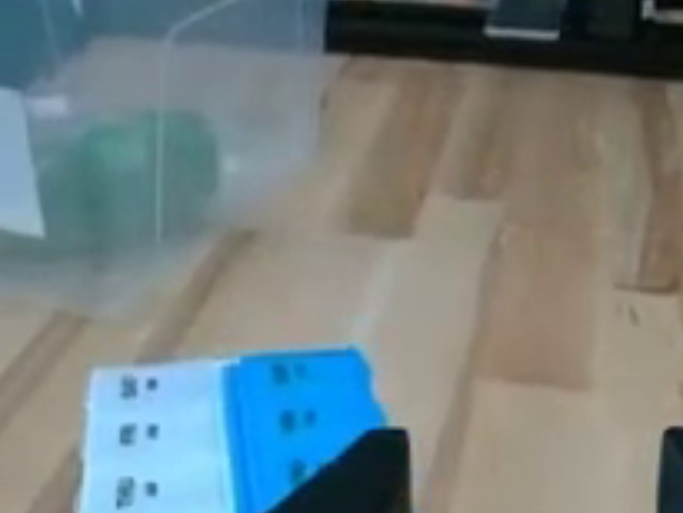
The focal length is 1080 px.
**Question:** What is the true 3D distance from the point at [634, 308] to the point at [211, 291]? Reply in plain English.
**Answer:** In the real scene, the point at [634, 308] and the point at [211, 291] are separated by 7.2 inches, point to point.

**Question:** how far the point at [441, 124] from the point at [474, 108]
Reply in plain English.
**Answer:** The actual distance between the point at [441, 124] and the point at [474, 108] is close to 1.4 inches.

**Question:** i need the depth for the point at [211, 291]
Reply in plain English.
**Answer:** The z-distance from the camera to the point at [211, 291] is 18.7 inches.

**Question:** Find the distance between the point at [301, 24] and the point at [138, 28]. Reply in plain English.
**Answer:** The point at [301, 24] and the point at [138, 28] are 6.1 inches apart.

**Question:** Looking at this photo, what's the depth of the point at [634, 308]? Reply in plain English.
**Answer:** The estimated depth of the point at [634, 308] from the camera is 18.1 inches.

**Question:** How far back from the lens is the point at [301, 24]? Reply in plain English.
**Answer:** The point at [301, 24] appears at a camera distance of 21.9 inches.

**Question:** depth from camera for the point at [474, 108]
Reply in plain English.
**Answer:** In camera coordinates, the point at [474, 108] has a depth of 26.5 inches.

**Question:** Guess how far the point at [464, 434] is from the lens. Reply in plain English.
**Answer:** The distance from the camera to the point at [464, 434] comes out to 15.0 inches.

